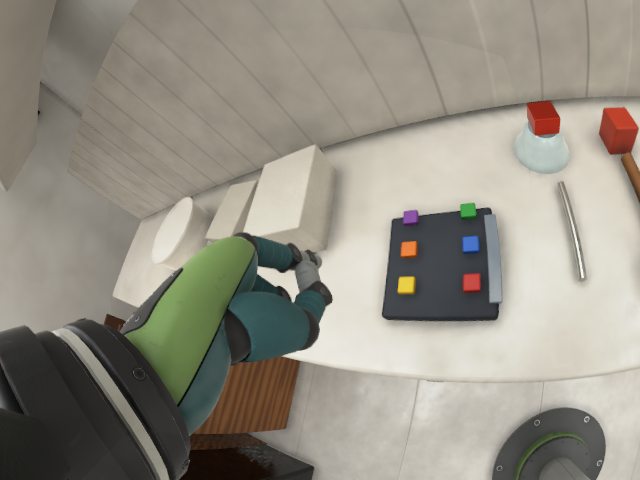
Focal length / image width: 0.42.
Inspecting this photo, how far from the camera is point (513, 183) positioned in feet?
1.271

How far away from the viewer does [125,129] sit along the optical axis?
2.433 ft

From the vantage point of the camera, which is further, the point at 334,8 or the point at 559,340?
the point at 334,8

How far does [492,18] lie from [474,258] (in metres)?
0.429

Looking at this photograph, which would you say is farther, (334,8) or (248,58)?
(248,58)

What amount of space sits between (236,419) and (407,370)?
1.093 meters

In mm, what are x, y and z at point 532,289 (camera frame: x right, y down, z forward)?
(309, 72, 305)

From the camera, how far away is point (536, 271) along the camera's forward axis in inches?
12.25

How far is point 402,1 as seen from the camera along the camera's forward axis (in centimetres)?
32.3

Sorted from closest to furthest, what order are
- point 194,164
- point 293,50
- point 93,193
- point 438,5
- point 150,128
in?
point 438,5
point 293,50
point 150,128
point 194,164
point 93,193

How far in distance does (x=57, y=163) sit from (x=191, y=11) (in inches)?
79.81

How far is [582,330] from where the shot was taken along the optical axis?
23.3 cm

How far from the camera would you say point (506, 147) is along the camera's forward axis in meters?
0.421

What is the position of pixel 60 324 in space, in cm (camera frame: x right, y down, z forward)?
(-195.1, 63.5, 129.7)

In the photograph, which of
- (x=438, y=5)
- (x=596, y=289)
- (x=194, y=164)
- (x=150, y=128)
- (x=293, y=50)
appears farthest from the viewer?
(x=194, y=164)

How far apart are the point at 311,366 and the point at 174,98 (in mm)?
1442

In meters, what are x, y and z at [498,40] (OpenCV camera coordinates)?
(0.330, -0.369, 0.327)

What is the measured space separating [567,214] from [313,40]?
1.808 ft

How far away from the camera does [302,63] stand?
48.8 centimetres

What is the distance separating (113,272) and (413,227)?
7.468 ft

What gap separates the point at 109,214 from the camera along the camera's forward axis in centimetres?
175.1

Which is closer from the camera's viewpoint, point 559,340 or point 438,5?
point 559,340

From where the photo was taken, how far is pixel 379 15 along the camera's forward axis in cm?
36.0
